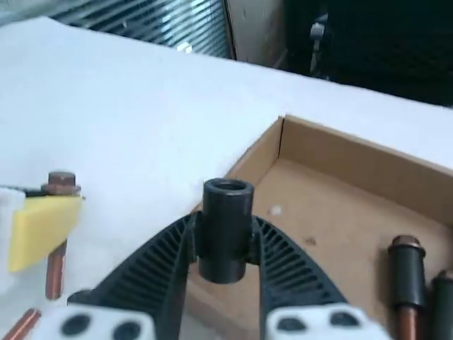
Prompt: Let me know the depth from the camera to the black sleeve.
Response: 11.7 centimetres.

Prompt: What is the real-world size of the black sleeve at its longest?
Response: 4.0 centimetres.

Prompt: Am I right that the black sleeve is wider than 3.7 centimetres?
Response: No.

